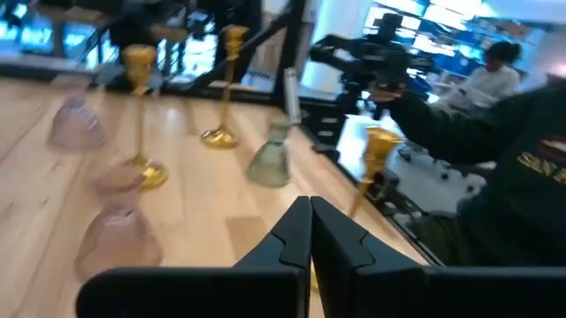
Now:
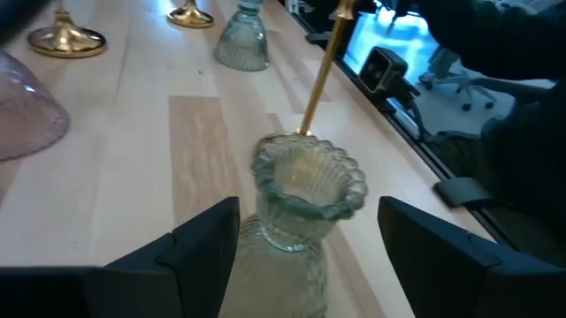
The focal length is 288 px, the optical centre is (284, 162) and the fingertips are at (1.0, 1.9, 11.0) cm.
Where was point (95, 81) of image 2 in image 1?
[168, 211]
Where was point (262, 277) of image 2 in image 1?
out of view
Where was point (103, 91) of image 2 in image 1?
[176, 220]
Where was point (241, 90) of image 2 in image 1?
[274, 206]
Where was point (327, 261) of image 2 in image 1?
out of view
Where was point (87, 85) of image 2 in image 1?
[164, 215]
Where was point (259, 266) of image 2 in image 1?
out of view
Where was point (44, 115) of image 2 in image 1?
[147, 253]
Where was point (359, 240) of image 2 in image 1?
out of view
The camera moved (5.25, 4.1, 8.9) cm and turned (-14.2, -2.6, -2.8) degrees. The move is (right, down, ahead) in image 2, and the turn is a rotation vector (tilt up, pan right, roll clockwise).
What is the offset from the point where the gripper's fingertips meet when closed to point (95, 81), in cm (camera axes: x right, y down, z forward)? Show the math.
In image 1: (168, 211)
Lens distortion: small
Corrected for the turn = (168, 211) rotated by (14.2, 2.6, 2.8) degrees = (183, 134)
Parallax in x = 183 - 95 = 88 px
Pixels from centre = 183 - 284 = -101 px
Depth = (focal length * move right - pixels from centre * move ahead) / parallax = (288 * 5.25 - (-101) * 8.9) / 88 = (1512 - (-898.9)) / 88 = 2410.9 / 88 = 27.4 cm
Right of the camera ~ -18.3 cm
Down from the camera ~ -7.8 cm
Offset = (right, down, depth) - fingertips = (-18.3, -7.8, 27.4) - (1.0, 1.9, 11.0) = (-19.3, -9.7, 16.4) cm
Would closing now pinch that exact spot? no
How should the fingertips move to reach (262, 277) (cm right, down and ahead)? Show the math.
In image 1: out of view, so can't triangulate
Depth ~ 16.0 cm
Right of the camera = (x - centre x) * depth / focal length = (262 - 284) * 16.0 / 288 = -1.2 cm
Down from the camera = (y - centre y) * depth / focal length = (277 - 162) * 16.0 / 288 = 6.4 cm
Offset = (right, down, depth) - fingertips = (-1.2, 6.4, 16.0) - (1.0, 1.9, 11.0) = (-2.2, 4.5, 5.0) cm
Would closing now pinch that exact spot? no
